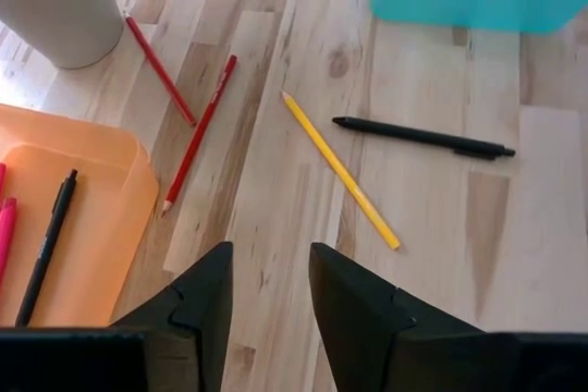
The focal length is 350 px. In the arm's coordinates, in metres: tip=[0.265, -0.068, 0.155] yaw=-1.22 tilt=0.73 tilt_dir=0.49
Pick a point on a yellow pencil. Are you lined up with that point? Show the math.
Yellow pencil: pixel (341, 169)
Going straight down, the gripper lands at: (286, 307)
Gap right in the picture ≈ 0.051 m
Gap up in the picture ≈ 0.109 m
Picture right, in the arm's axes = (cos(yaw), sin(yaw)) = (cos(-1.22), sin(-1.22)) = (0.344, -0.939)
Picture up, in the arm's axes = (-sin(yaw), cos(yaw)) = (0.939, 0.344)
Move = gap right × picture right + gap up × picture up = 0.051 × (0.344, -0.939) + 0.109 × (0.939, 0.344) = (0.120, -0.010) m
Goal = tip + move = (0.265, -0.068) + (0.120, -0.010) = (0.385, -0.078) m
Length of the move = √(0.120² + (-0.010)²) = 0.120 m
Lined up (within 0.02 m)? 0.120 ≥ 0.02, so no
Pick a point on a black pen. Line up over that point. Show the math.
Black pen: pixel (47, 250)
Going straight down, the gripper lands at: (286, 307)
Gap right in the picture ≈ -0.201 m
Gap up in the picture ≈ 0.046 m
Picture right, in the arm's axes = (cos(yaw), sin(yaw)) = (cos(-1.22), sin(-1.22)) = (0.344, -0.939)
Picture up, in the arm's axes = (-sin(yaw), cos(yaw)) = (0.939, 0.344)
Move = gap right × picture right + gap up × picture up = -0.201 × (0.344, -0.939) + 0.046 × (0.939, 0.344) = (-0.026, 0.205) m
Goal = tip + move = (0.265, -0.068) + (-0.026, 0.205) = (0.239, 0.137) m
Length of the move = √((-0.026)² + 0.205²) = 0.207 m
Lined up before moving (within 0.02 m)? 0.207 ≥ 0.02, so no
